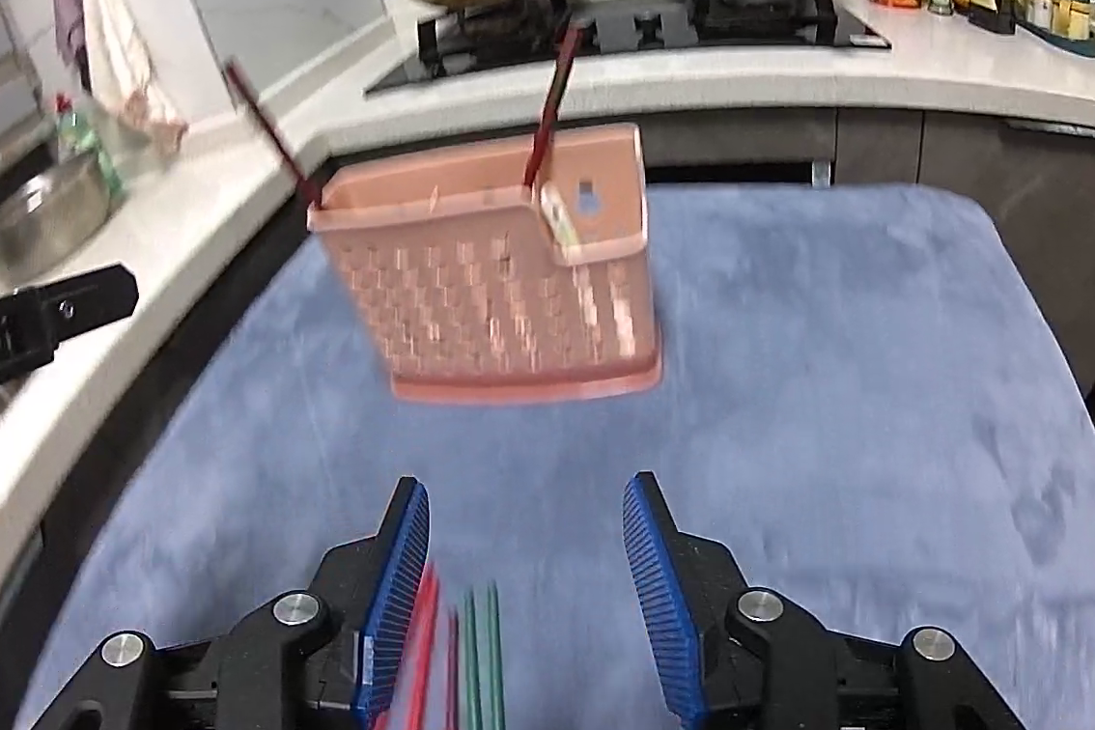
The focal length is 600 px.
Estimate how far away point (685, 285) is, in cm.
43.1
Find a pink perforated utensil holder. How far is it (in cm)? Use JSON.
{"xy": [470, 296], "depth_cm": 33.5}
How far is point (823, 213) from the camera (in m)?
0.46
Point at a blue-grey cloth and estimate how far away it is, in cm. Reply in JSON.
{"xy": [867, 410], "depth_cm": 31.2}
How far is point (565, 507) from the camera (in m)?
0.32
